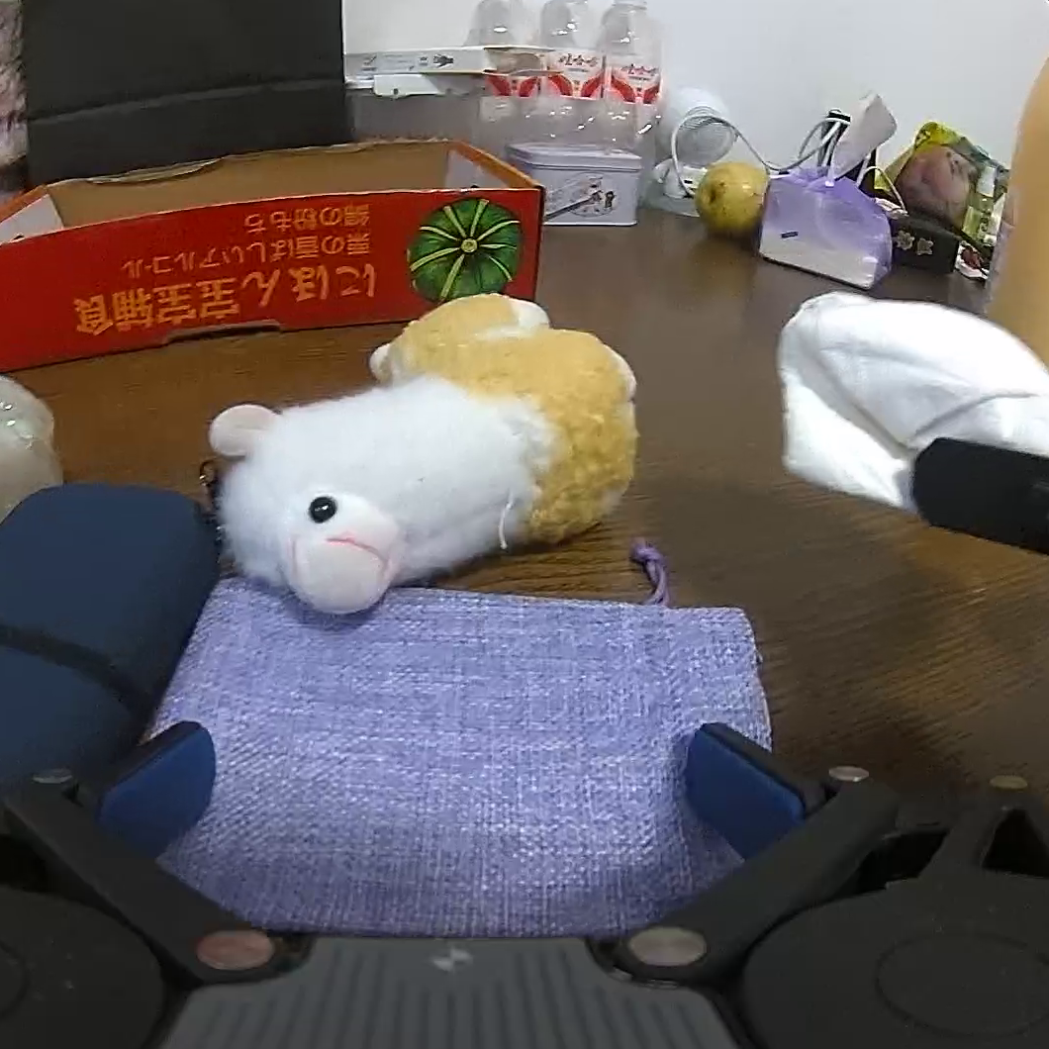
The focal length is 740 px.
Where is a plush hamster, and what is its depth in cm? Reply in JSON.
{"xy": [427, 447], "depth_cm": 17.5}
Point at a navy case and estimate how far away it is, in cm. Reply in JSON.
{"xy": [22, 645], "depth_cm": 14.4}
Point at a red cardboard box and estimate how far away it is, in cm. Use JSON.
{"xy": [228, 279], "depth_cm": 33.6}
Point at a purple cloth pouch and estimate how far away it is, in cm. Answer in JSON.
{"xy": [457, 733], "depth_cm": 16.1}
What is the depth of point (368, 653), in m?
0.18
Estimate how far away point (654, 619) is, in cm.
18.7
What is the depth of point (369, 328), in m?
0.37
